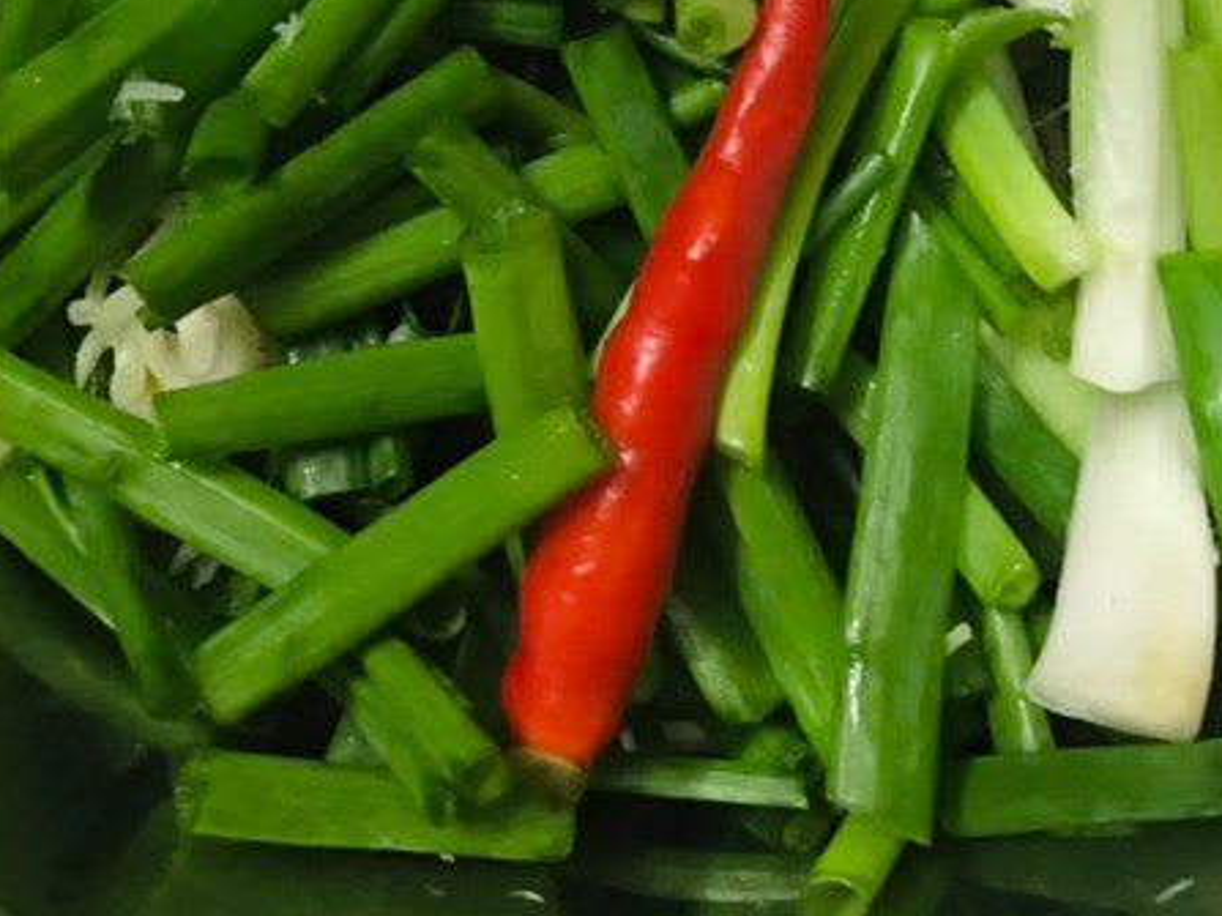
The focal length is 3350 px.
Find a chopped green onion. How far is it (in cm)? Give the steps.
Position in the image: (906, 548)
Edges: (878, 821), (928, 231)
Span in pixels = √((928 − 878)² + (821 − 231)²) = 592 px
Real span ≈ 4.8 cm
Depth = focal length × real span / span in pixels = 3350 × 4.8 / 592 = 27.2 cm
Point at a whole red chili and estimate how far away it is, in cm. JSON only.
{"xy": [671, 365], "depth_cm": 27.0}
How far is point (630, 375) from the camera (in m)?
0.270
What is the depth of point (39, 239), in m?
0.279
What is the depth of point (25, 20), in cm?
28.3
